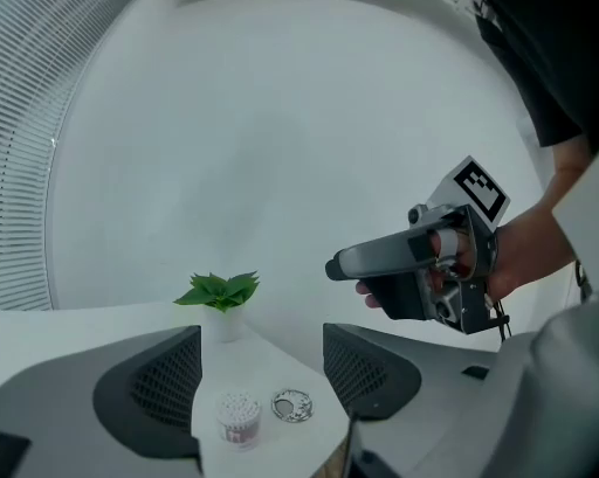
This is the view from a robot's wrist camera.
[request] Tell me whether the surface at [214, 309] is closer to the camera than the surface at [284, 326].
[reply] Yes
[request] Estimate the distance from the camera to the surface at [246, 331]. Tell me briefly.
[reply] 424 mm or so.
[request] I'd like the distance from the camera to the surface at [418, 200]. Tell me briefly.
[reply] Its depth is about 699 mm.
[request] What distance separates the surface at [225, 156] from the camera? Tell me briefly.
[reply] Its depth is about 612 mm.
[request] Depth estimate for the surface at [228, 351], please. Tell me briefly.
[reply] It's roughly 335 mm from the lens.
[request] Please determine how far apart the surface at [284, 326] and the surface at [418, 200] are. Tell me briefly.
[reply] I'd say 768 mm.
